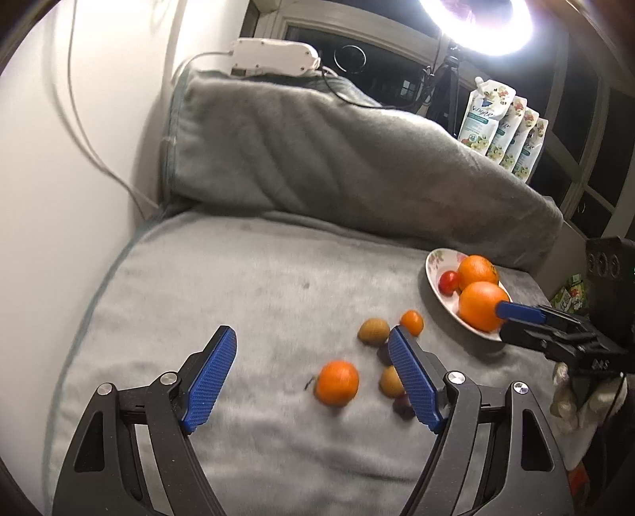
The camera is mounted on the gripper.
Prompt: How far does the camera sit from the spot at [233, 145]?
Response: ~11.1 inches

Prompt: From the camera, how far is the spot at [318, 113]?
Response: ~10.2 inches

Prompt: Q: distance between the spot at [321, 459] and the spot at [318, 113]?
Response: ~13.7 inches

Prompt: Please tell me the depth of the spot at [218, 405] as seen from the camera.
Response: ~5.9 inches

